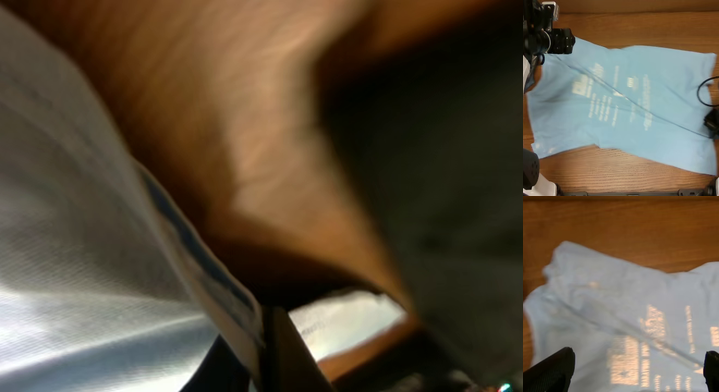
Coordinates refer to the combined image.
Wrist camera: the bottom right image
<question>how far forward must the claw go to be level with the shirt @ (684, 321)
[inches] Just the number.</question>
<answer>9.4</answer>
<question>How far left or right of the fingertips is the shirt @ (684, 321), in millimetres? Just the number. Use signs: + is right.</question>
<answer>92</answer>
